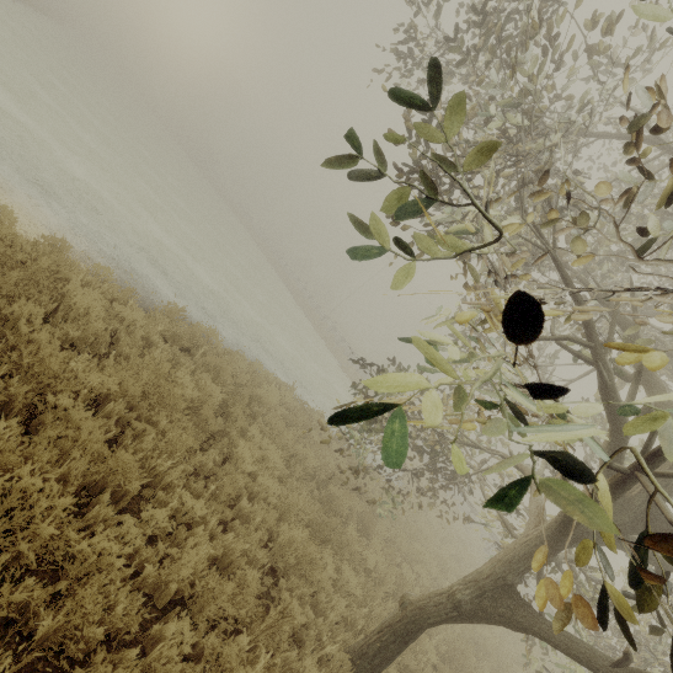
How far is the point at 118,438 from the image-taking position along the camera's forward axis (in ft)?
17.0

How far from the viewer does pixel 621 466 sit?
3.07 metres

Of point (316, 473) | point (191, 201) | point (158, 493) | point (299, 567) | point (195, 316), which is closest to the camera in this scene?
point (158, 493)

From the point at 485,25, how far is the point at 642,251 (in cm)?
499

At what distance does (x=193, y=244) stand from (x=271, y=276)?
1833cm

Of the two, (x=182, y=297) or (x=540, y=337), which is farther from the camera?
(x=182, y=297)

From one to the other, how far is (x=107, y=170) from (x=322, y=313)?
25249mm

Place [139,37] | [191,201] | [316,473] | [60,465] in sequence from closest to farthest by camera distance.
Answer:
[60,465] < [316,473] < [191,201] < [139,37]

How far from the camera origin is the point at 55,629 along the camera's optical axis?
2956 millimetres

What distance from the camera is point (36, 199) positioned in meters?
8.42

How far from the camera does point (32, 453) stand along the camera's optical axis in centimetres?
365

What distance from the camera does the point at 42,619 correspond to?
291 centimetres

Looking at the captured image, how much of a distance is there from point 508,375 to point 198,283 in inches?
428

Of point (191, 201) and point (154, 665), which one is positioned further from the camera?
point (191, 201)

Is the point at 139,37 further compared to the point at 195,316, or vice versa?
the point at 139,37

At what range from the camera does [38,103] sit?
1537cm

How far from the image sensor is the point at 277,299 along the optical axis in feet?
99.2

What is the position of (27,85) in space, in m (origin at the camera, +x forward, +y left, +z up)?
(16.17, 12.61, 10.23)

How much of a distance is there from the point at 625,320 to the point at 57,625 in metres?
6.89

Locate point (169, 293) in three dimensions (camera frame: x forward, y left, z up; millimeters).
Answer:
(10908, 4632, 1186)

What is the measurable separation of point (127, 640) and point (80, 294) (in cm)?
451

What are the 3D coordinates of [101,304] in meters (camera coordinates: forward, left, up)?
(6.26, 3.73, 0.50)
